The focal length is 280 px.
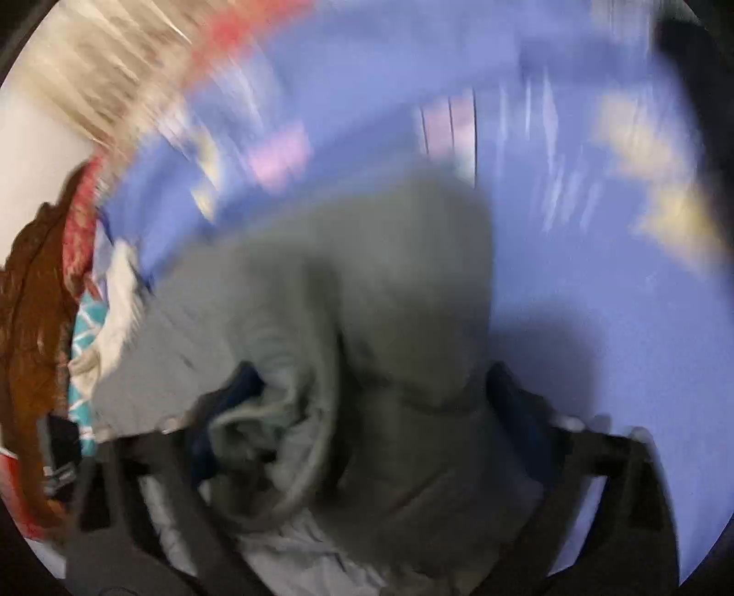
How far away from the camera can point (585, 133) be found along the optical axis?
13.3 centimetres

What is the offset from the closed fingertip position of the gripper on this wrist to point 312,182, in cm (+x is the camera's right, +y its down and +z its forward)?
(-5.4, -13.7, 11.7)

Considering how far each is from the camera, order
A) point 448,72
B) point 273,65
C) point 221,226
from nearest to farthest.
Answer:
point 448,72, point 273,65, point 221,226

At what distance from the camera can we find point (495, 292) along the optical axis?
0.140 meters

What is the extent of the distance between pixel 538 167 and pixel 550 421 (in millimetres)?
155

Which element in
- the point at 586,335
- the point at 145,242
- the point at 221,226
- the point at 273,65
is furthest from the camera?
the point at 145,242

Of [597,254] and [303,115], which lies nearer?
[597,254]

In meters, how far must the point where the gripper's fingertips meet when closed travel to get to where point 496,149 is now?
0.167

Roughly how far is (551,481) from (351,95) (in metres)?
0.293

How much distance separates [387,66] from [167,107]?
389 millimetres

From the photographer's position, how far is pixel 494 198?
0.158m

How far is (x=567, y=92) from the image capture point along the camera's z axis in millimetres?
143

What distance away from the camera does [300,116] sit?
0.247 meters

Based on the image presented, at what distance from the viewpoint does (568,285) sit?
0.120 metres

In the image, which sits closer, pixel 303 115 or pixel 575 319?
pixel 575 319

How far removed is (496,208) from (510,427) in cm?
12.9

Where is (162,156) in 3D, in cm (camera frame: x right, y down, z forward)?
(-32.8, -21.4, 32.3)

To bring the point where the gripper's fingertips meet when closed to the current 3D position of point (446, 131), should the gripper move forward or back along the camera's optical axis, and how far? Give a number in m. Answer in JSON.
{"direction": "forward", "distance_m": 0.063}

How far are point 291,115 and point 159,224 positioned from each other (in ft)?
0.991

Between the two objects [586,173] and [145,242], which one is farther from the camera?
[145,242]

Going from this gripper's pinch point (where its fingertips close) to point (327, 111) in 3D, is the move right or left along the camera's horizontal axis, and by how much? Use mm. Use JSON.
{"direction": "left", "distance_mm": 41}

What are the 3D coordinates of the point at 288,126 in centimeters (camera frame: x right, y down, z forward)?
(-8.6, -17.5, 25.7)

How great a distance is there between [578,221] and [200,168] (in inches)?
16.53

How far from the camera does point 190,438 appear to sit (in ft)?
0.205

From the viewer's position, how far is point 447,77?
0.181 m

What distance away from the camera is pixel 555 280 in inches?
4.92

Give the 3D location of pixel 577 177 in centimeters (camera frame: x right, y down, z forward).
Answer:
(13.0, -7.1, 13.1)
